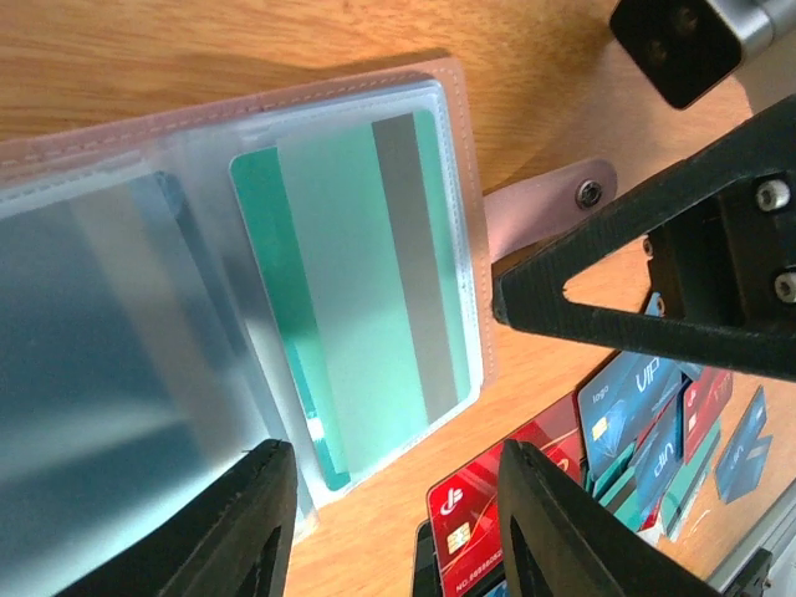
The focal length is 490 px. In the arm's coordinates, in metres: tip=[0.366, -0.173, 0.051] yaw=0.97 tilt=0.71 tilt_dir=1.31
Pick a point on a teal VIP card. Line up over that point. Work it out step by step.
Teal VIP card: pixel (343, 205)
Going straight down, the gripper lands at: (314, 407)
Error right in the picture ≈ 0.009 m
Error up in the picture ≈ 0.049 m
Picture right, in the arm's axes = (cos(yaw), sin(yaw)) = (cos(0.97), sin(0.97)) = (0.565, 0.825)
Picture up, in the arm's axes = (-sin(yaw), cos(yaw)) = (-0.825, 0.565)
Move = error right · picture right + error up · picture up = 0.009 · (0.565, 0.825) + 0.049 · (-0.825, 0.565) = (-0.035, 0.035) m
Target = tip + move = (0.366, -0.173) + (-0.035, 0.035) = (0.331, -0.138) m
Distance to move = √((-0.035)² + 0.035²) = 0.049 m
Lined up before moving (within 0.02 m)? 0.049 ≥ 0.02, so no
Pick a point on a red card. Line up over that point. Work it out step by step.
Red card: pixel (463, 504)
Going straight down, the gripper lands at: (314, 407)
Error right in the picture ≈ 0.063 m
Error up in the picture ≈ -0.060 m
Picture right, in the arm's axes = (cos(yaw), sin(yaw)) = (cos(0.97), sin(0.97)) = (0.565, 0.825)
Picture up, in the arm's axes = (-sin(yaw), cos(yaw)) = (-0.825, 0.565)
Move = error right · picture right + error up · picture up = 0.063 · (0.565, 0.825) + (-0.060) · (-0.825, 0.565) = (0.085, 0.018) m
Target = tip + move = (0.366, -0.173) + (0.085, 0.018) = (0.451, -0.155) m
Distance to move = √(0.085² + 0.018²) = 0.087 m
Lined up before moving (within 0.02 m)? 0.087 ≥ 0.02, so no
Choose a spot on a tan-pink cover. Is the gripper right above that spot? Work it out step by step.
Tan-pink cover: pixel (26, 158)
Going straight down, the gripper lands at: (314, 407)
Error right in the picture ≈ -0.050 m
Error up in the picture ≈ 0.058 m
Picture right, in the arm's axes = (cos(yaw), sin(yaw)) = (cos(0.97), sin(0.97)) = (0.565, 0.825)
Picture up, in the arm's axes = (-sin(yaw), cos(yaw)) = (-0.825, 0.565)
Move = error right · picture right + error up · picture up = -0.050 · (0.565, 0.825) + 0.058 · (-0.825, 0.565) = (-0.076, -0.008) m
Target = tip + move = (0.366, -0.173) + (-0.076, -0.008) = (0.290, -0.181) m
Distance to move = √((-0.076)² + (-0.008)²) = 0.076 m
Lined up (within 0.02 m)? 0.076 ≥ 0.02, so no
